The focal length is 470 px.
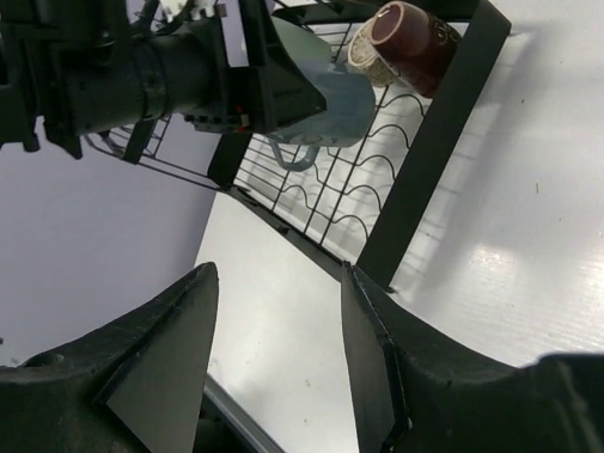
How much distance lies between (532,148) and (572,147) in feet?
0.107

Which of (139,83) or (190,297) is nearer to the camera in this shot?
(190,297)

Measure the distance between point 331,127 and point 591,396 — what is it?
40.9cm

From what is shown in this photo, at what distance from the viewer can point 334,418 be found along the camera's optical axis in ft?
1.630

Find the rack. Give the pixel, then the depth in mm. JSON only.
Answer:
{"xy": [441, 110], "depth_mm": 411}

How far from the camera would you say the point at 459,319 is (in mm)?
412

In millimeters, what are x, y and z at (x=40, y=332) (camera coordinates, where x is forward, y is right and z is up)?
(770, -435, -177)

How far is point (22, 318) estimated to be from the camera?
75.1 cm

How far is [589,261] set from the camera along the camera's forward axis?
342 mm

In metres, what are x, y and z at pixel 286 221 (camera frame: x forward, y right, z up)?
(0.616, -0.021, 0.006)

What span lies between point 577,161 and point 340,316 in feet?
0.923

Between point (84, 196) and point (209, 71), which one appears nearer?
point (209, 71)

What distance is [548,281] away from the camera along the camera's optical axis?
0.361 meters

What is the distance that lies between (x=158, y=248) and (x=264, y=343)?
340 millimetres

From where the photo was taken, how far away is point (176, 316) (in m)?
0.101

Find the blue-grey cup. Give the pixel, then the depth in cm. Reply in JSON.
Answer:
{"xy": [349, 109], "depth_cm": 42.9}

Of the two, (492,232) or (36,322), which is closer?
(492,232)

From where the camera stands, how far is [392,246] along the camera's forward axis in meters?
0.435

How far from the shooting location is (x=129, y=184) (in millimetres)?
815
